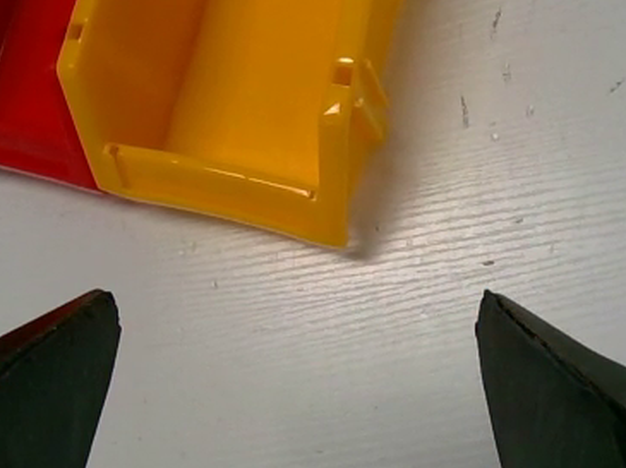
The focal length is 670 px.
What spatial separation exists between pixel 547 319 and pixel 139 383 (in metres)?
0.19

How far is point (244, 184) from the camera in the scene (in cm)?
27.3

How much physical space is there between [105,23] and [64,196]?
11.4cm

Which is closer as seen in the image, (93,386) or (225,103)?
(93,386)

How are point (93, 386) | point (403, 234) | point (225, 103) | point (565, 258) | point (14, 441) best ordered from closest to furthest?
point (14, 441), point (93, 386), point (565, 258), point (403, 234), point (225, 103)

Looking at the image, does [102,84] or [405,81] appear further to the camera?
[405,81]

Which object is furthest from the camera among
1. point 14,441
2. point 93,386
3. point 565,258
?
point 565,258

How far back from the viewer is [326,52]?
31.8cm

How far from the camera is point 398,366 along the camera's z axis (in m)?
0.29

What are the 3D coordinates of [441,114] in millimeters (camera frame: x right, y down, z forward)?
(58, -54, 299)

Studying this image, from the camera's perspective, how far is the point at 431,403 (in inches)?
11.03

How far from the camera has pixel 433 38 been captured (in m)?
0.31

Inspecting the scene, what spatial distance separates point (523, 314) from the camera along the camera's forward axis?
13.0 cm

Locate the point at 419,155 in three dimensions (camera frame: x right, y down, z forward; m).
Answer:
(0.048, -0.035, 0.299)

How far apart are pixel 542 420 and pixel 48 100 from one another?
330mm

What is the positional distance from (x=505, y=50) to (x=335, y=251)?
4.59 inches

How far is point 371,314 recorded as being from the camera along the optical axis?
0.29 meters

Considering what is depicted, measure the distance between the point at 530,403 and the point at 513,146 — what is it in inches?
7.58

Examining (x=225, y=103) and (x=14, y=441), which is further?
(x=225, y=103)

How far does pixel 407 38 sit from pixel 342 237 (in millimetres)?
104

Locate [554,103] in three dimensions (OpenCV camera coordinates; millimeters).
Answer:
(104, -56, 285)

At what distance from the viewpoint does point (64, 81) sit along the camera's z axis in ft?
0.88

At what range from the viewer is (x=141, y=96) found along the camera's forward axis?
12.12 inches
